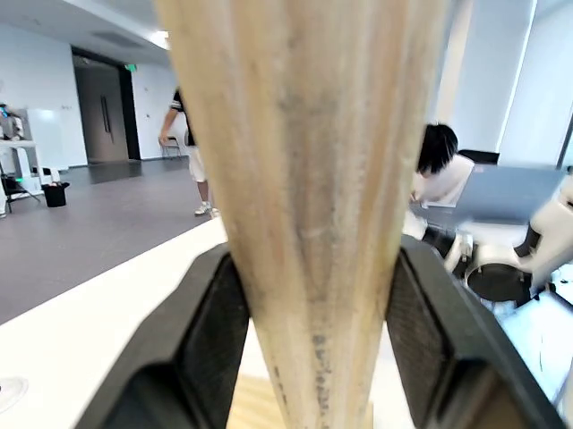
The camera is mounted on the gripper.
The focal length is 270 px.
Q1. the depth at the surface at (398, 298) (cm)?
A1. 7.3 centimetres

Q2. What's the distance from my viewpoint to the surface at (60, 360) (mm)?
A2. 344 millimetres

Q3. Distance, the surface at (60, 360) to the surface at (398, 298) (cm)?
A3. 45.4 centimetres

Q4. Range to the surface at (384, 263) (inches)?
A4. 2.7 inches

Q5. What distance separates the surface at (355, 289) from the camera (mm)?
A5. 70 millimetres

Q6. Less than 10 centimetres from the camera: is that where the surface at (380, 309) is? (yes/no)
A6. Yes

